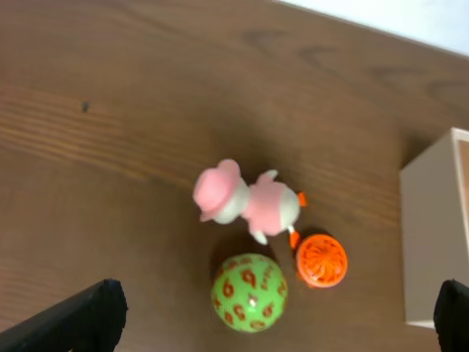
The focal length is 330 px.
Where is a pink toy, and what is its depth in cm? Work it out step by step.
Pixel: (266, 203)
Endpoints: (198, 180), (297, 218)
Apparent span = √((297 - 198)² + (218 - 180)²) = 106 px
Physical span ≈ 10.4 cm
Depth = focal length · physical span / apparent span = 330 · 10.4 / 106 = 32.4 cm
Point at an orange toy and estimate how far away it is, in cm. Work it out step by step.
Pixel: (323, 260)
Endpoints: (321, 234), (321, 286)
Apparent span = 286 - 234 = 52 px
Physical span ≈ 5.2 cm
Depth = focal length · physical span / apparent span = 330 · 5.2 / 52 = 33.0 cm
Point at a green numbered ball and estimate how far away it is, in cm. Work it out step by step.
Pixel: (250, 286)
Endpoints: (249, 254), (249, 332)
Apparent span = 332 - 254 = 78 px
Physical span ≈ 6.3 cm
Depth = focal length · physical span / apparent span = 330 · 6.3 / 78 = 26.7 cm
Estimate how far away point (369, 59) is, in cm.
50.6
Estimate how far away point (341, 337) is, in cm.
32.5
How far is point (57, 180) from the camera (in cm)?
32.9
